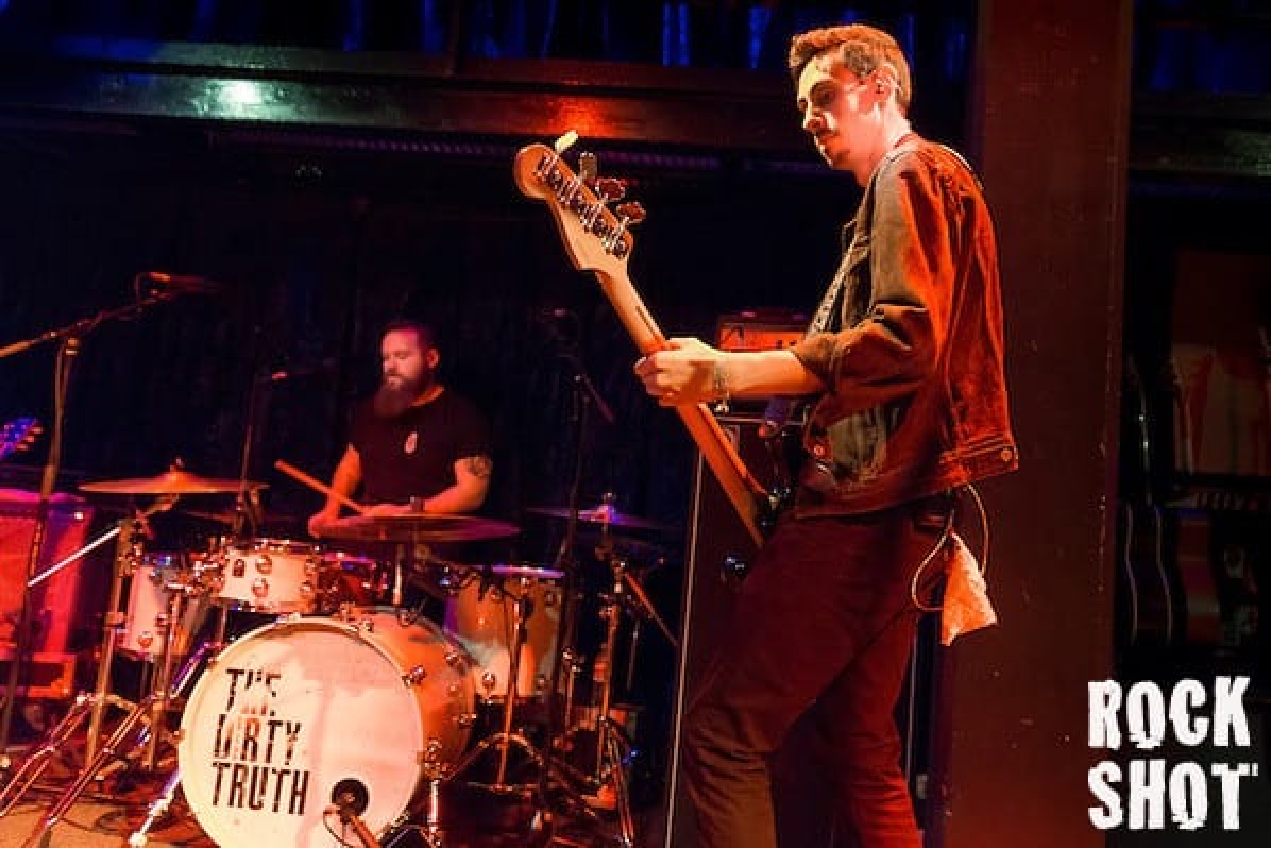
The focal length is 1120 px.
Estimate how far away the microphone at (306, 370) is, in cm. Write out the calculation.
Opposite edges: (266, 379), (337, 366)
Actual size across the view ≈ 34.0 cm
Apparent size = √((337 - 266)² + (379 - 366)²) = 72 px
Depth = focal length × actual size / apparent size = 1120 × 34.0 / 72 = 528.9 cm
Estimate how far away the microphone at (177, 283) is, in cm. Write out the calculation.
Opposite edges: (136, 279), (218, 289)
Actual size across the view ≈ 32.2 cm
Apparent size = √((218 - 136)² + (289 - 279)²) = 83 px
Depth = focal length × actual size / apparent size = 1120 × 32.2 / 83 = 434.5 cm
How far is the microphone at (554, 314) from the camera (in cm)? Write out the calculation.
Opposite edges: (535, 316), (578, 316)
Actual size across the view ≈ 15.4 cm
Apparent size = 578 - 535 = 43 px
Depth = focal length × actual size / apparent size = 1120 × 15.4 / 43 = 401.1 cm
